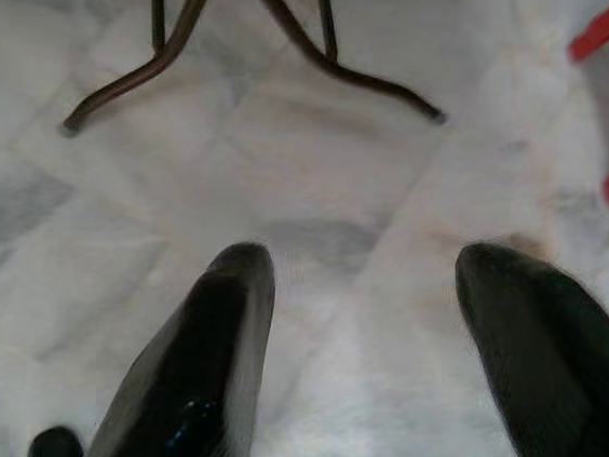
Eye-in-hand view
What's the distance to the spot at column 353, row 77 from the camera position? 0.679 m
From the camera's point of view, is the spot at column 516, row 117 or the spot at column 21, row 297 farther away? The spot at column 516, row 117
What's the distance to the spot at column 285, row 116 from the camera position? 0.804 m
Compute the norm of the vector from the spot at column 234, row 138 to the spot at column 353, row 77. 0.240 m
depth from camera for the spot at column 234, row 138 0.789 m
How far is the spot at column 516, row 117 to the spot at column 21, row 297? 0.886 m
